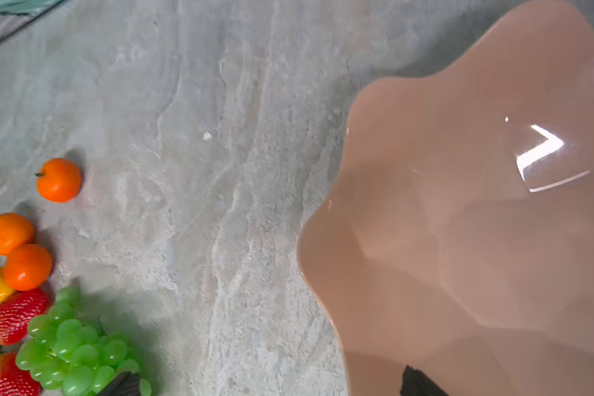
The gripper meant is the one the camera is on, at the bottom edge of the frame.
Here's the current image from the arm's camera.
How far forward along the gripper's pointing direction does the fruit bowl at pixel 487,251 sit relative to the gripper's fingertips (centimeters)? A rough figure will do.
~11 cm
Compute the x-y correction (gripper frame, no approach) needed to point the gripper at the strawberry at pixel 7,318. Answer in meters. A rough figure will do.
left: 0.25 m; down: 0.11 m
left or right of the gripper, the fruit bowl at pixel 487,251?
right
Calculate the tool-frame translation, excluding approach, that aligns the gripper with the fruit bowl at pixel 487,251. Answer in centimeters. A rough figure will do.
right: 15 cm; down: 2 cm
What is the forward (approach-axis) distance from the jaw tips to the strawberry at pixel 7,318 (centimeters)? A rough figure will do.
~15 cm
